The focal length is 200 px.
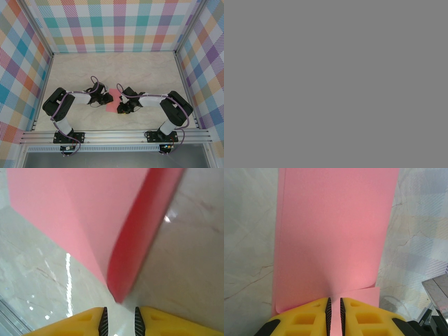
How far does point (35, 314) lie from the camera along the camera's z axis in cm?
19.1

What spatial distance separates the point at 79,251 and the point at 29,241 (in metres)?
0.049

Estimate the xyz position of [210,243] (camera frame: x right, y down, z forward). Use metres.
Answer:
(0.030, -0.003, 0.061)

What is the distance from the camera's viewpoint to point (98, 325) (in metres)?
0.074

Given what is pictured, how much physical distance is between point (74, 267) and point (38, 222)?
0.034m

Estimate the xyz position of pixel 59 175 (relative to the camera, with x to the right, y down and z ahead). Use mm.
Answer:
(-23, -34, 89)

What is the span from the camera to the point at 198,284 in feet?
0.229

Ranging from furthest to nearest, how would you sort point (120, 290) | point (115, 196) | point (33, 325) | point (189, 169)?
point (33, 325)
point (120, 290)
point (115, 196)
point (189, 169)

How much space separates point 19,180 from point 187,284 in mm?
101

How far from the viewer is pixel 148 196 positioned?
67 millimetres

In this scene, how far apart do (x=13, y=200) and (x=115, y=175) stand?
3.25 inches

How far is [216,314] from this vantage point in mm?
70

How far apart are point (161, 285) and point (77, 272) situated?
0.172 feet

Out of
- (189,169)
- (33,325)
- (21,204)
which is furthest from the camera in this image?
(33,325)

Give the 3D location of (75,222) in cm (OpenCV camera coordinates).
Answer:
(-1.7, -1.4, 9.6)

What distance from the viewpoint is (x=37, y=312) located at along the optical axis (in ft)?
0.609

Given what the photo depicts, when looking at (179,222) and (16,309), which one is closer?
(179,222)

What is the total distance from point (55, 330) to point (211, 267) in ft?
0.183

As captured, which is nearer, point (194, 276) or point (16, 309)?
point (194, 276)

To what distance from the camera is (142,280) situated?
8.5 centimetres

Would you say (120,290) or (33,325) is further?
(33,325)

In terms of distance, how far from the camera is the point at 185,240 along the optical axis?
65mm

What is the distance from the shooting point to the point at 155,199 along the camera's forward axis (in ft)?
0.215
